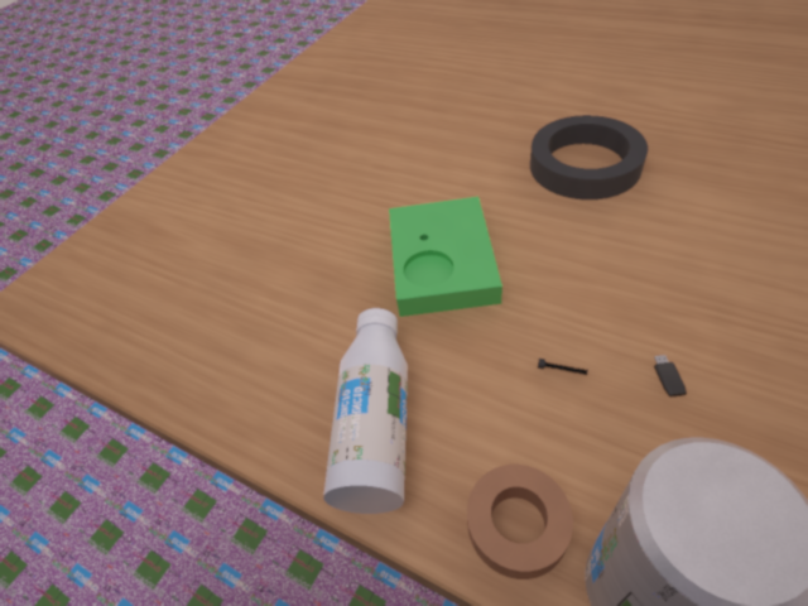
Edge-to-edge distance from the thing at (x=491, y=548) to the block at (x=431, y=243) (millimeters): 141 mm
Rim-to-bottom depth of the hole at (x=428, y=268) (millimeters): 6 mm
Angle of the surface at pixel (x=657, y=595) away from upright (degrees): 0°
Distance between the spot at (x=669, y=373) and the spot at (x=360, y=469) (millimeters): 223 mm
